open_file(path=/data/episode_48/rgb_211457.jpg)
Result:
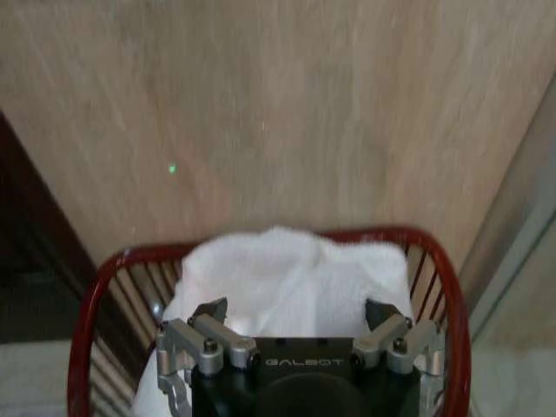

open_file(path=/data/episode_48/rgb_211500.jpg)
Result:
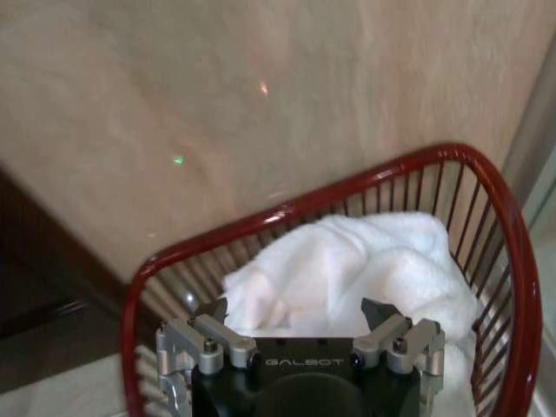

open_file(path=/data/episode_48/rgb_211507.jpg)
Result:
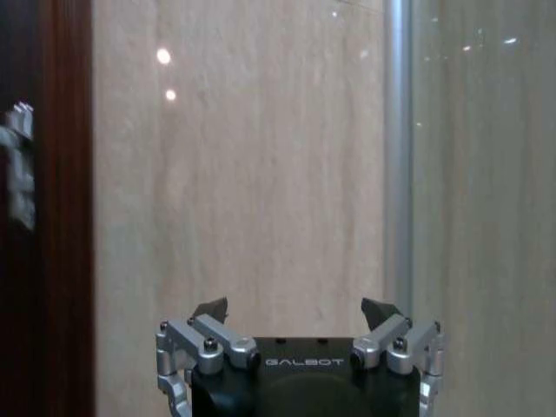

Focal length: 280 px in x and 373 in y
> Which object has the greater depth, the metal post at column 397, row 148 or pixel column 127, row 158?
the metal post at column 397, row 148
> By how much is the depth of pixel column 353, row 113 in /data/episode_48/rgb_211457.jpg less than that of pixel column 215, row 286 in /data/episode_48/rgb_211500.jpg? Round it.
6 inches
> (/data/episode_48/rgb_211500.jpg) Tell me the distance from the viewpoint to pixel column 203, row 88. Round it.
~11 inches
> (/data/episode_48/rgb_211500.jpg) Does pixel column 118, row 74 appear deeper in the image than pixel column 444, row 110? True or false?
false
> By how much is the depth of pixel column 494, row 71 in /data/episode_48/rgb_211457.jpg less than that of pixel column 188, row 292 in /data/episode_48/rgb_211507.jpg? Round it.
8 inches
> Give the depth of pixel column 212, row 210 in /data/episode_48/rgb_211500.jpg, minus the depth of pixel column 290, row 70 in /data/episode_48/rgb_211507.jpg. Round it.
-6 inches
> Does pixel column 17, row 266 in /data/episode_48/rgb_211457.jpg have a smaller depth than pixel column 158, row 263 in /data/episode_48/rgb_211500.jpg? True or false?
false
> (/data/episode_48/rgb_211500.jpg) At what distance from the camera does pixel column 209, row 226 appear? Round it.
~15 inches
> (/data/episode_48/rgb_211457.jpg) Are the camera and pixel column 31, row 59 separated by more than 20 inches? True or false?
false
